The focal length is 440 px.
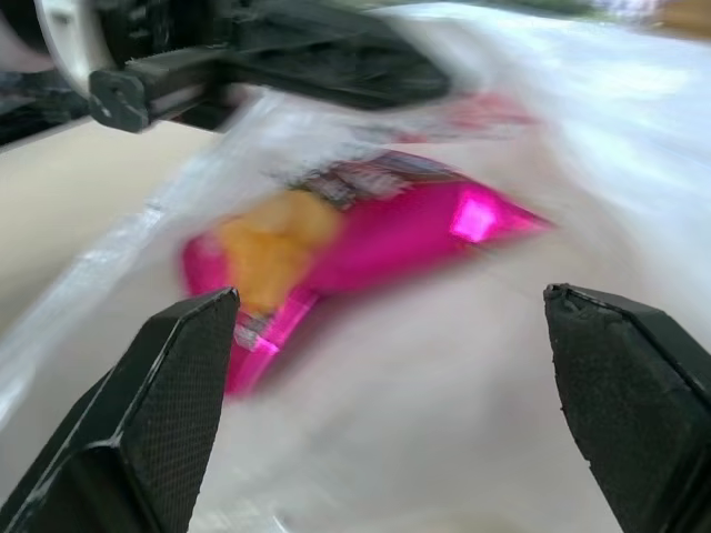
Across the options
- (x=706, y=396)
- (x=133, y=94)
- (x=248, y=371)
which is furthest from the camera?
(x=248, y=371)

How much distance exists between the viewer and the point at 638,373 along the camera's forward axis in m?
0.066

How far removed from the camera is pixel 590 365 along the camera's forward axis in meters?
0.080

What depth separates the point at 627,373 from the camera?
0.069 meters

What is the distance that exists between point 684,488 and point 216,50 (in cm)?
15.9

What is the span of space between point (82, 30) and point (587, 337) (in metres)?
0.171

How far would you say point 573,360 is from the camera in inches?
3.39

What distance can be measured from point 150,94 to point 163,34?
4.0cm

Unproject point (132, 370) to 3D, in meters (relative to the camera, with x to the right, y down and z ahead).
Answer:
(-0.032, 0.015, 0.064)

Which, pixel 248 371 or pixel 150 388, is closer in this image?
pixel 150 388

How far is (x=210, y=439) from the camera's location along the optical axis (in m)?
0.081

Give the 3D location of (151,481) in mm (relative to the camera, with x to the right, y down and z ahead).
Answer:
(-28, 30, 60)

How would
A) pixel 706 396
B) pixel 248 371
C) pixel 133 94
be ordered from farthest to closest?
1. pixel 248 371
2. pixel 133 94
3. pixel 706 396

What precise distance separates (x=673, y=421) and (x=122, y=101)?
147mm

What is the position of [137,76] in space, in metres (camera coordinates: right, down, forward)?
(-0.060, -0.054, 0.123)

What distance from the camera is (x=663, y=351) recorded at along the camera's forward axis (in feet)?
0.212

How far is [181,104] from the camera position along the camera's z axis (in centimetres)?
13.8

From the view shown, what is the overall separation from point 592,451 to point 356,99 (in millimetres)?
110

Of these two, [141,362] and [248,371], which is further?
[248,371]

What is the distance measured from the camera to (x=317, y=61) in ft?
0.436

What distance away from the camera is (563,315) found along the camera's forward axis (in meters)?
0.091

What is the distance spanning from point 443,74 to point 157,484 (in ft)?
0.407

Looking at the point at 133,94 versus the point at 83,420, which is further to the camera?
the point at 133,94
